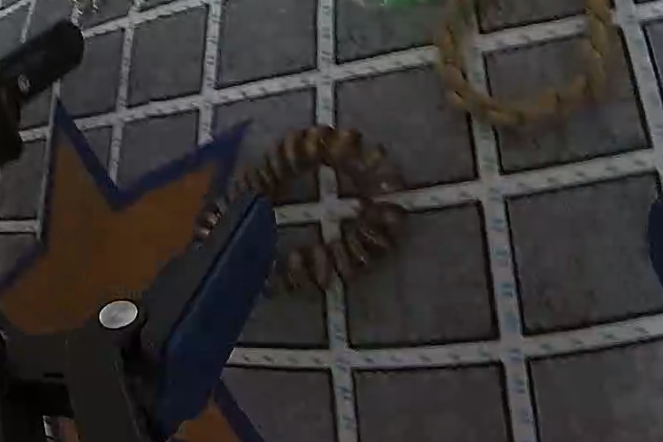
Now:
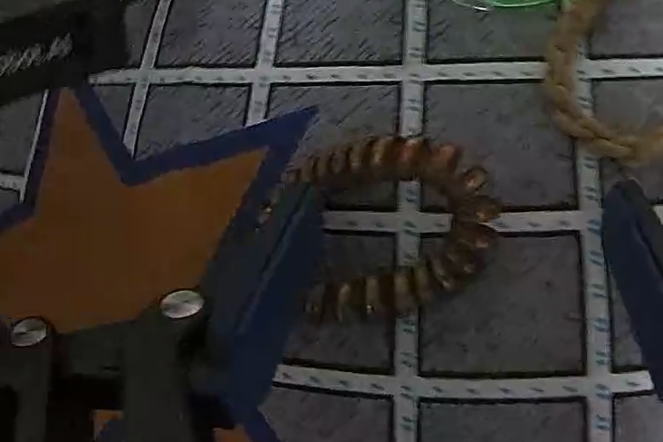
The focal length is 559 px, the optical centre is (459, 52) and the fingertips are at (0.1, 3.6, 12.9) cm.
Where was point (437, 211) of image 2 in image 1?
[350, 197]
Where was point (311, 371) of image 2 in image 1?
[261, 351]
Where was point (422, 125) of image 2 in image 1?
[334, 121]
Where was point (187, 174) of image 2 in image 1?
[157, 195]
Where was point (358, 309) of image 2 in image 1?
[289, 290]
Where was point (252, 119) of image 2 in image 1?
[202, 139]
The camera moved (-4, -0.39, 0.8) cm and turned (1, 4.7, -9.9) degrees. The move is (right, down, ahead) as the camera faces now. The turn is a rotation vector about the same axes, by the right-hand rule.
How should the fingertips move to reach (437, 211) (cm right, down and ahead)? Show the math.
Same point in image 1: (350, 197)
Lens distortion: small
Corrected for the turn = (350, 197) rotated by (-1, -4.7, 9.9) degrees = (276, 185)
Parallax in x = 276 - 437 = -161 px
Pixels from centre = 276 - 459 = -183 px
Depth = (focal length × move right - pixels from centre × move ahead) / parallax = (559 × (-4) - (-183) × 0.8) / (-161) = (-2236 - (-146.4)) / (-161) = -2089.6 / (-161) = 13.0 cm
Right of the camera = (x - centre x) × depth / focal length = (437 - 459) × 13.0 / 559 = -0.5 cm
Down from the camera = (y - centre y) × depth / focal length = (211 - 52) × 13.0 / 559 = 3.7 cm
From the fingertips = (right, down, depth) - fingertips = (-0.5, 3.7, 13.0) - (0.1, 3.6, 12.9) = (-0.6, 0.1, 0.1) cm
Would closing now pinch that exact spot? yes
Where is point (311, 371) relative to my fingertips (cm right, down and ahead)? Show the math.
Same point in image 1: (261, 351)
Lens distortion: too large to triangulate
Depth by eye ≈ 11.1 cm
Right of the camera ≈ -3.4 cm
Down from the camera ≈ 7.4 cm
From the fingertips = (right, down, depth) - fingertips = (-3.4, 7.4, 11.1) - (0.1, 3.6, 12.9) = (-3.5, 3.8, -1.8) cm
Would closing now pinch that exact spot? no
